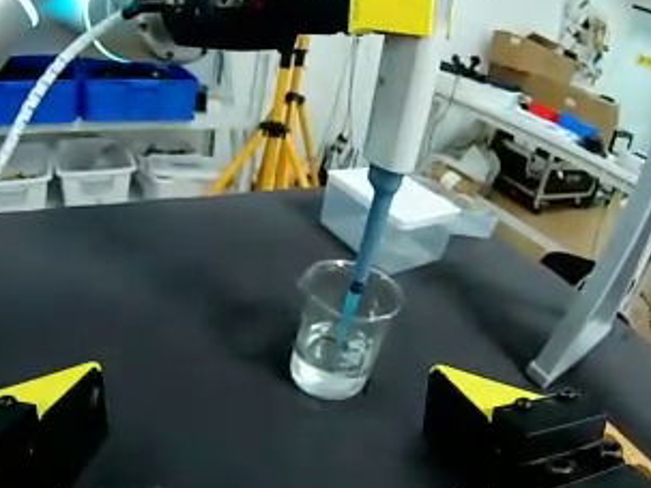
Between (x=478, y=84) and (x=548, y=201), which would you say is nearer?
(x=478, y=84)

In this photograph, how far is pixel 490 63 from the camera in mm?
3119

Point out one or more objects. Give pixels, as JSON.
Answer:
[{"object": "beaker", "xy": [342, 329]}]

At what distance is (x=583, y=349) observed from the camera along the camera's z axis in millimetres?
408

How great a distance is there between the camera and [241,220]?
1.685 ft

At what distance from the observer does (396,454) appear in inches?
10.99

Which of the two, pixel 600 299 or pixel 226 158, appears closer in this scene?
pixel 600 299

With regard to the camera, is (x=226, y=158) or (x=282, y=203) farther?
(x=226, y=158)

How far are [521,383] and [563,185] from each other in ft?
11.09

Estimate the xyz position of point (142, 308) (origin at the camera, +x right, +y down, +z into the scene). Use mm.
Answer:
(-148, 55, 348)

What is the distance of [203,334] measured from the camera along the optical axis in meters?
0.34

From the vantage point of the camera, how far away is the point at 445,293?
1.527 feet

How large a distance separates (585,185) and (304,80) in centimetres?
263.1

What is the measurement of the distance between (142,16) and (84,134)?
1.77 metres

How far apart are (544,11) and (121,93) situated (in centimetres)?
359.8

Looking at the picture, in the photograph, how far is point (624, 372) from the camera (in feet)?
1.28

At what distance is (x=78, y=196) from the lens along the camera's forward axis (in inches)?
58.17

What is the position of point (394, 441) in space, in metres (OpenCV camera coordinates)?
(0.050, 0.135, 0.288)
